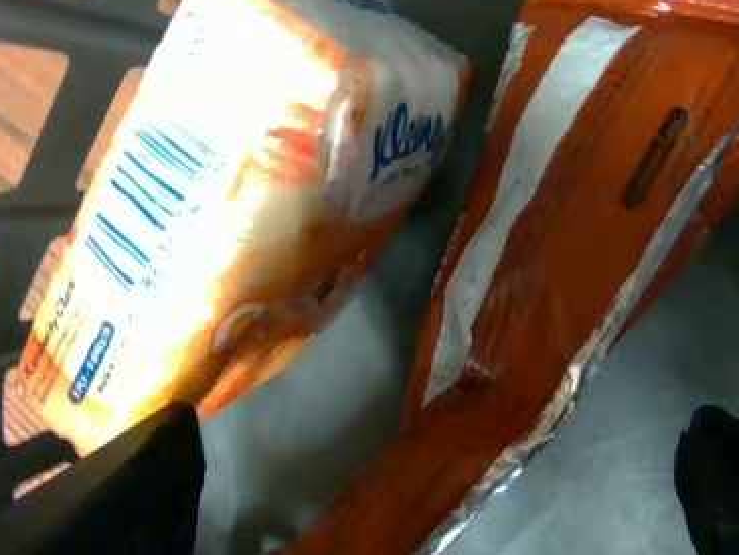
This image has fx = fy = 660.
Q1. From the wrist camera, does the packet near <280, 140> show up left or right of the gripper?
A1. Left.

